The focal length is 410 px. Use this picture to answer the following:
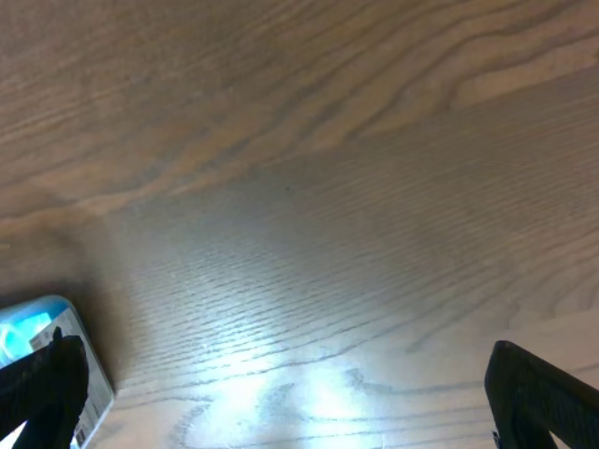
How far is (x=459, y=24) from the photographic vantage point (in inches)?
10.94

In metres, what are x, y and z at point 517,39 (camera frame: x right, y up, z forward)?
(0.149, 0.127, 0.279)

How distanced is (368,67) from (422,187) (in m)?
0.10

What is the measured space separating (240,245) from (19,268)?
18.7 centimetres

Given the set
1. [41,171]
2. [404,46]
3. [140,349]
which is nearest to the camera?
[404,46]

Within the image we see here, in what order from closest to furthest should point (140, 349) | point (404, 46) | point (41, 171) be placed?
1. point (404, 46)
2. point (41, 171)
3. point (140, 349)

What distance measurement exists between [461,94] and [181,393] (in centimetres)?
32.7

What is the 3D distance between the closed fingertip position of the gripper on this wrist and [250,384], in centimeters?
27.1

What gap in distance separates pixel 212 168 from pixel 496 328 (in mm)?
256

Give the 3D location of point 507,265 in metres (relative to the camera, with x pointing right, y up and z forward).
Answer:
(0.159, -0.031, 0.315)

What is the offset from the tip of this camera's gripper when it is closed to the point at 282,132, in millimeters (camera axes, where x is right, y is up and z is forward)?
(-9, 102, 201)

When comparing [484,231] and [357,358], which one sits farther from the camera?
[357,358]

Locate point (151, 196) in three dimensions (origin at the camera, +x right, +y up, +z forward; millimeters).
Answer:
(-114, 22, 309)

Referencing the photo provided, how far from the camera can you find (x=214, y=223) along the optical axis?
0.31 meters

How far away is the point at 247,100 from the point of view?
29.2 cm

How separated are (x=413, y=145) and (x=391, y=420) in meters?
0.23

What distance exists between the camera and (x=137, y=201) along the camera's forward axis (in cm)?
31.0

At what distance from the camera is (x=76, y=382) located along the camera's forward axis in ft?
0.30

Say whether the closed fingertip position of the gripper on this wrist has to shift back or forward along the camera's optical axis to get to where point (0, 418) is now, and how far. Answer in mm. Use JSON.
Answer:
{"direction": "back", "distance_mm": 28}

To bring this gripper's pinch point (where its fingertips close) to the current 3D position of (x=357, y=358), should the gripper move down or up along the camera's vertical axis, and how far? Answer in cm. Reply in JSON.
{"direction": "down", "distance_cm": 7.6}

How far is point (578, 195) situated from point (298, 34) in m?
0.23

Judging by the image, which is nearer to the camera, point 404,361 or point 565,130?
point 565,130

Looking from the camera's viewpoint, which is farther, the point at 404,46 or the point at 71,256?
the point at 71,256

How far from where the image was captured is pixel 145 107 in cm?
29.4

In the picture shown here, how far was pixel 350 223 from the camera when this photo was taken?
310 mm

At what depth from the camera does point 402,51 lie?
0.28 metres

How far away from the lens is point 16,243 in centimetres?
32.0
